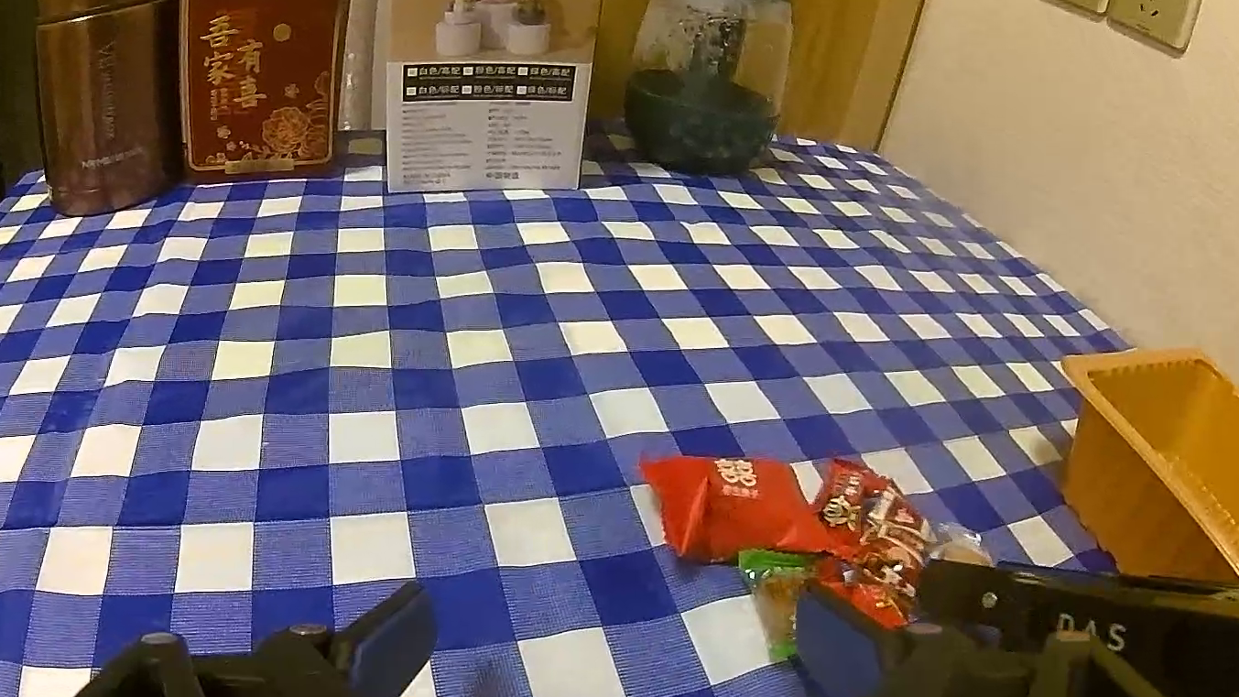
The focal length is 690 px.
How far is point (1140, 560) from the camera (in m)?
0.24
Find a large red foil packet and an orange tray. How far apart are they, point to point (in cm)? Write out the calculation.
Large red foil packet: at (719, 506), depth ≈ 22.5 cm
Orange tray: at (1167, 470), depth ≈ 21.7 cm
Difference in the image plane ≈ 19.6 cm
Depth difference = 22.5 − 21.7 = 0.8 cm
Distance = √(difference in the image plane² + depth difference²) = √(19.6² + 0.8²) = 19.6 cm
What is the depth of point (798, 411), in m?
0.31
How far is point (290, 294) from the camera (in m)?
0.32
